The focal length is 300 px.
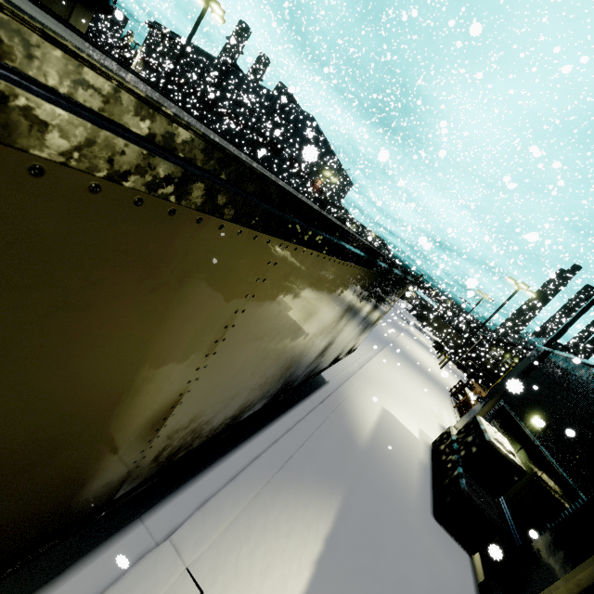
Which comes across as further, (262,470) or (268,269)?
(262,470)

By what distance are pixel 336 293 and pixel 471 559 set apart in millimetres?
7032

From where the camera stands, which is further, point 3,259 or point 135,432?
point 135,432

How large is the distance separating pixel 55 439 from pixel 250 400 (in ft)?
7.63

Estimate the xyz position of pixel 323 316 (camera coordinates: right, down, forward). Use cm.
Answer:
(30, 23, 341)

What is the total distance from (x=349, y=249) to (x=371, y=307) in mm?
3491

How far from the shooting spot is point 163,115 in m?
0.79

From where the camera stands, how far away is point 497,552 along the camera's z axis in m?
3.11

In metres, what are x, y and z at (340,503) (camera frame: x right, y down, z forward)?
(0.74, 3.54, 5.09)

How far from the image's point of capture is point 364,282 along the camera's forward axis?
3777mm

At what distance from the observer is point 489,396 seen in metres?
12.0

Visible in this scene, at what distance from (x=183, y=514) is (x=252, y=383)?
6.51ft

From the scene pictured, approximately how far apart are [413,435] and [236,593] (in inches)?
322

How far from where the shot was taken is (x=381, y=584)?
4285 millimetres

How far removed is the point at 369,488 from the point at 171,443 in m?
5.03

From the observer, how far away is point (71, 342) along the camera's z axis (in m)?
1.02

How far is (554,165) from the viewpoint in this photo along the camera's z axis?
5820mm

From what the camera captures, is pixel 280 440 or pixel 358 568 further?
pixel 280 440

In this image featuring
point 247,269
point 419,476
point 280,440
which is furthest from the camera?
point 419,476

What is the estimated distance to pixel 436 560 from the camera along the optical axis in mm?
5469

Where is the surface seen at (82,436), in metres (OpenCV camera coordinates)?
(-1.05, 0.68, 1.45)

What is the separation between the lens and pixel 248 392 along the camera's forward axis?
3.18 metres

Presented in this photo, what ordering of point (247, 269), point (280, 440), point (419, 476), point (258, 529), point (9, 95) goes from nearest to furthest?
point (9, 95), point (247, 269), point (258, 529), point (280, 440), point (419, 476)
